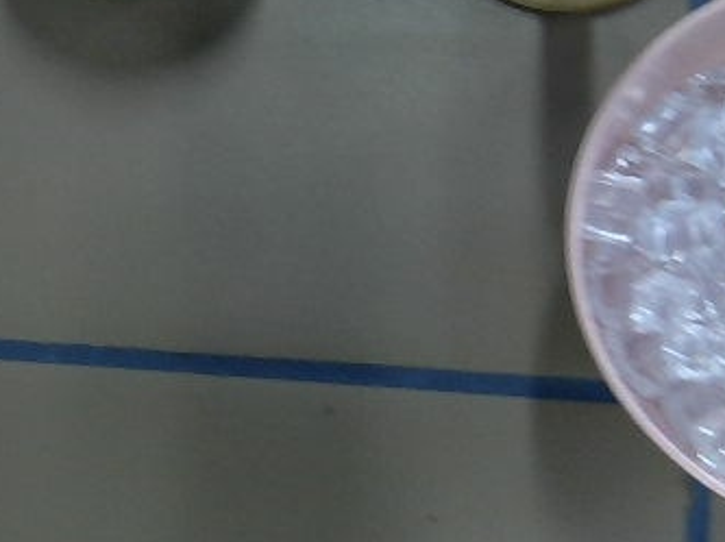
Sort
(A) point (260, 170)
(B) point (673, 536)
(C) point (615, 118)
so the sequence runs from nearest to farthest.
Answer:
(C) point (615, 118) < (B) point (673, 536) < (A) point (260, 170)

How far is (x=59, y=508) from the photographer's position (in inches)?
17.85

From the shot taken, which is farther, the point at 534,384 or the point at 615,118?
the point at 534,384

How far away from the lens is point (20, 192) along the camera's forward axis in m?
0.48

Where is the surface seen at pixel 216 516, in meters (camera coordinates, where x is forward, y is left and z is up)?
(0.452, 0.066, -0.111)

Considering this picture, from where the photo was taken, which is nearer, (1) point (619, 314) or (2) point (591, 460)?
(1) point (619, 314)

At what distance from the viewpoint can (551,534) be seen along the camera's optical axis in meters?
0.45

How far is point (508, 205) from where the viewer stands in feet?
1.54

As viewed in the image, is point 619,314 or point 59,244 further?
point 59,244

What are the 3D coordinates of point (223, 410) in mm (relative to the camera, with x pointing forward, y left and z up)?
(459, 64, -64)

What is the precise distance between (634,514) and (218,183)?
0.778 feet

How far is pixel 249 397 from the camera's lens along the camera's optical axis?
0.46m

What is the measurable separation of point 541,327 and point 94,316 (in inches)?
8.09

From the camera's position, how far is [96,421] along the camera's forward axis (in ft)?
1.51

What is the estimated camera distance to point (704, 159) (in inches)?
16.07

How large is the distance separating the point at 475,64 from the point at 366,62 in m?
0.05

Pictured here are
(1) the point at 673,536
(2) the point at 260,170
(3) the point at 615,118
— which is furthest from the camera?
(2) the point at 260,170

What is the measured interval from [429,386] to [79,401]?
0.16 meters

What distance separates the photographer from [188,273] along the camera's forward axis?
0.47m

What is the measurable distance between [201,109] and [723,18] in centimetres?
23.1

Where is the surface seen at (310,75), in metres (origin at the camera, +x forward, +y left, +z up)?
(0.480, 0.025, 0.094)

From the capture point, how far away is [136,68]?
1.586ft

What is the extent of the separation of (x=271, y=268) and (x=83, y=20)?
157 millimetres
